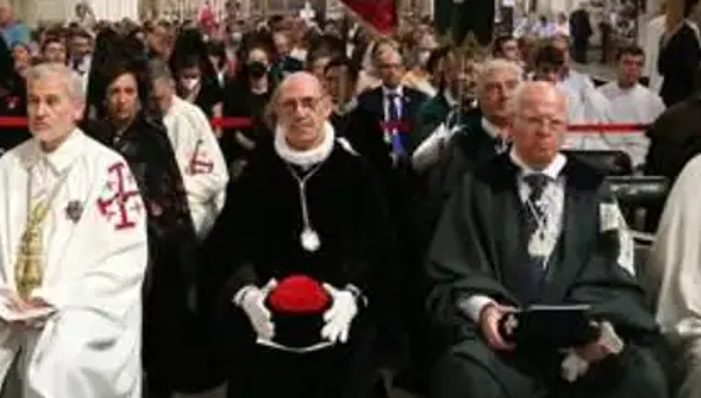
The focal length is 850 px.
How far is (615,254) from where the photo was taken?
2.98 m

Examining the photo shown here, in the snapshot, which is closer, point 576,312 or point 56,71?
point 576,312

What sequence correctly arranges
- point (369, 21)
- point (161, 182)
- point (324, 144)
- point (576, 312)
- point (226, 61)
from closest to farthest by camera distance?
1. point (576, 312)
2. point (324, 144)
3. point (161, 182)
4. point (369, 21)
5. point (226, 61)

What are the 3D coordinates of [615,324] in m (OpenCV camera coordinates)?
(0.83, 0.39, 2.81)

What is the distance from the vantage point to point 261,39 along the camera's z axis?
719 cm

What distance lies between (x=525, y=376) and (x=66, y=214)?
5.80 feet

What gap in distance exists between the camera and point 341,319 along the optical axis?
2807 mm

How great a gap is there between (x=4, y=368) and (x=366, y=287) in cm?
135

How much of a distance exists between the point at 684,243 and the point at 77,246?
2188 mm

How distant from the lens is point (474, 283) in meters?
2.93

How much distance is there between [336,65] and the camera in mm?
6077

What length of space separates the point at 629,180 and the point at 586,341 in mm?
1245

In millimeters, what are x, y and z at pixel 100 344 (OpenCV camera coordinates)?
(-929, 531, 3156)

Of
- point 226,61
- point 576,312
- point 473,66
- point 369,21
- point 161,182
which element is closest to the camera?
point 576,312

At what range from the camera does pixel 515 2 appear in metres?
20.1

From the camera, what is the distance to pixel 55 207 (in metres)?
3.25

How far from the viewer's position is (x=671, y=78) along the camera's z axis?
7327mm

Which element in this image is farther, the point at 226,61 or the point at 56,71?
the point at 226,61

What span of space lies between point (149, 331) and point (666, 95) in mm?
5328

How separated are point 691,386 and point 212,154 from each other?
2.62 m

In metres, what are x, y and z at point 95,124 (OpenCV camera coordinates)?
(-1.21, -0.36, 3.95)

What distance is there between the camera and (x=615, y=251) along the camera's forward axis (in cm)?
299

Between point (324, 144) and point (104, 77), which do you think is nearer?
point (324, 144)
